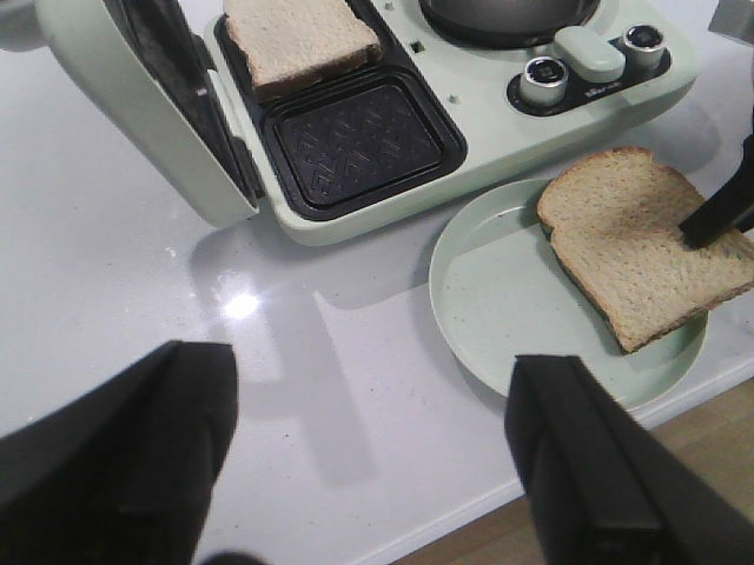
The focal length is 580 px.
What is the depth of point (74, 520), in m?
0.071
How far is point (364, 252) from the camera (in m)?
0.446
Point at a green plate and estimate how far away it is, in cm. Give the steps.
Pixel: (507, 303)
Opposite edges: (449, 224), (652, 398)
Apparent size = √((652 - 449)² + (398 - 224)²) = 267 px
Actual size ≈ 17.6 cm
Depth = focal length × actual size / apparent size = 580 × 17.6 / 267 = 38.2 cm
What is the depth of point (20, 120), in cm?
54.8
